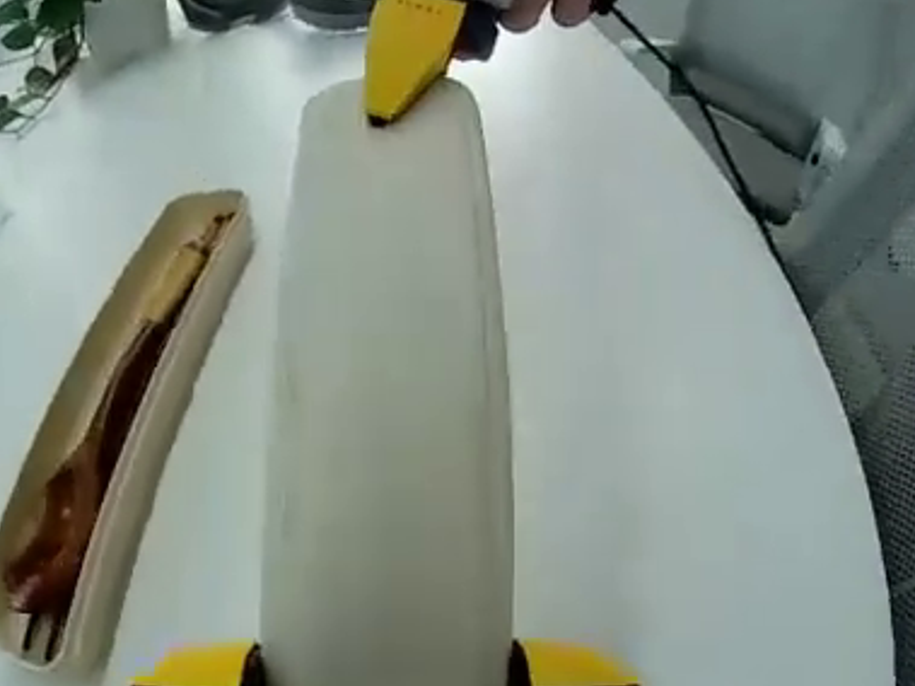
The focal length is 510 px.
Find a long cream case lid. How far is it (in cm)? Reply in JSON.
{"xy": [385, 503], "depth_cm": 10.0}
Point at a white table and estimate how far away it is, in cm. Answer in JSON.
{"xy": [667, 358], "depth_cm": 20.1}
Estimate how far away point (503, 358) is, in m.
0.115
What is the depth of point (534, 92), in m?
0.353
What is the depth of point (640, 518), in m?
0.164
